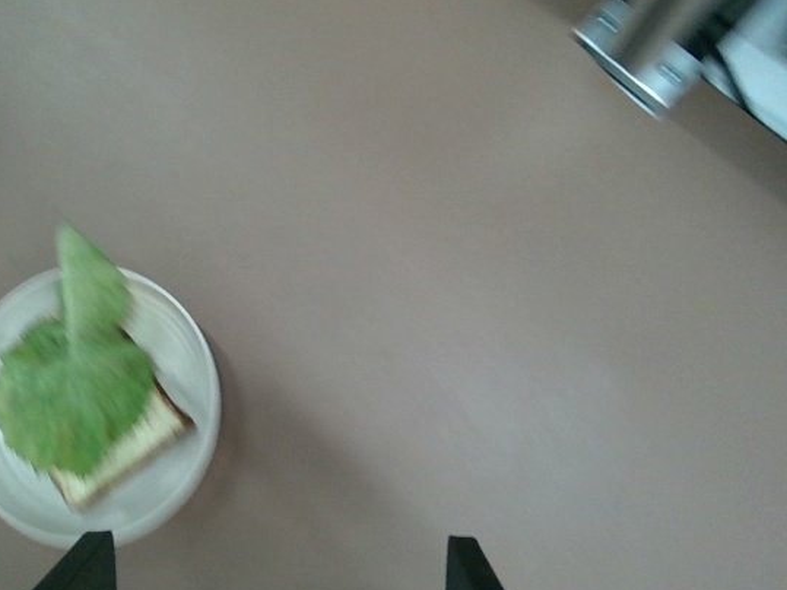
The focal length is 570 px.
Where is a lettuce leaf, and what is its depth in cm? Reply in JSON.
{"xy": [67, 392], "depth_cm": 37.8}
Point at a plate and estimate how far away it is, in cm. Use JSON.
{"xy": [22, 495], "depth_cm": 40.9}
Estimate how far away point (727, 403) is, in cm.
37.7
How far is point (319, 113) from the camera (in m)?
0.431
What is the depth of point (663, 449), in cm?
37.8
